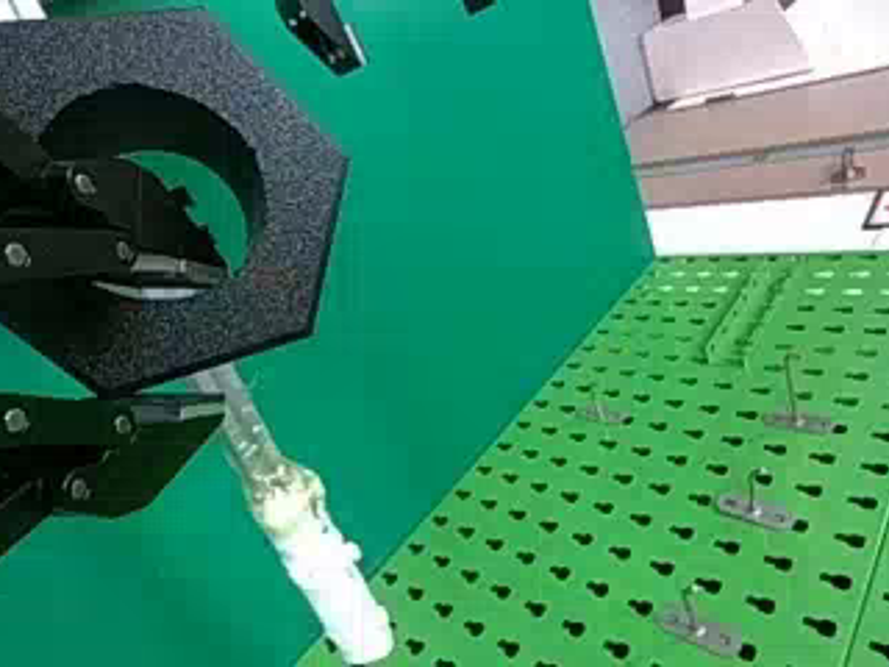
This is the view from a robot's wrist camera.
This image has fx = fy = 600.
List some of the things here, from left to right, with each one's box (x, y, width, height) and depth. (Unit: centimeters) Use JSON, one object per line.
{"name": "metal pegboard hook", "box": [578, 381, 50, 44], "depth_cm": 86.8}
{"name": "metal pegboard hook", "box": [658, 584, 84, 75], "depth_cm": 56.9}
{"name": "metal pegboard hook", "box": [717, 467, 78, 64], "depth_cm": 63.9}
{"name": "metal pegboard hook", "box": [764, 350, 69, 84], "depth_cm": 72.9}

